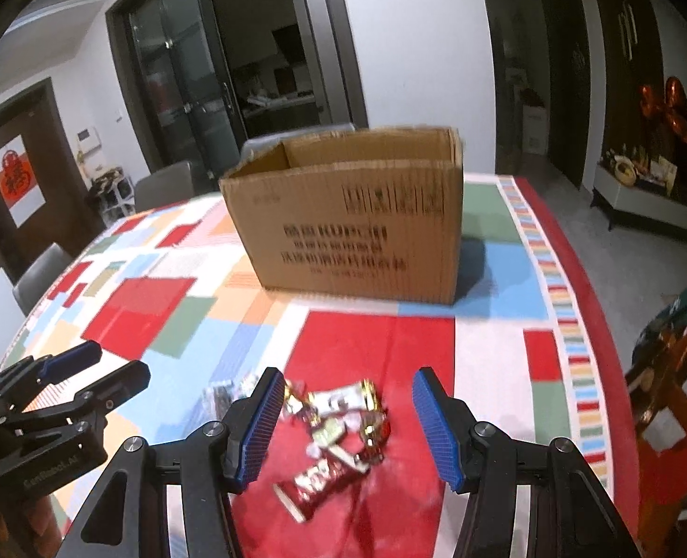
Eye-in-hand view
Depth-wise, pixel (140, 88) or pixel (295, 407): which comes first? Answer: Pixel (295, 407) is the nearer one.
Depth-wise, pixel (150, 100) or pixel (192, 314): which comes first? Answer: Pixel (192, 314) is the nearer one.
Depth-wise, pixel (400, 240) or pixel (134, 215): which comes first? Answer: Pixel (400, 240) is the nearer one.
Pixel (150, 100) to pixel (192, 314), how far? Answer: 199.4 centimetres or so.
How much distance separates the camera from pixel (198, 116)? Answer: I'd estimate 144.6 centimetres.
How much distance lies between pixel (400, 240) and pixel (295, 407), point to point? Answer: Just about 16.6 centimetres.
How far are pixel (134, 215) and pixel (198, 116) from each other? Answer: Around 95.4 centimetres, point to point.
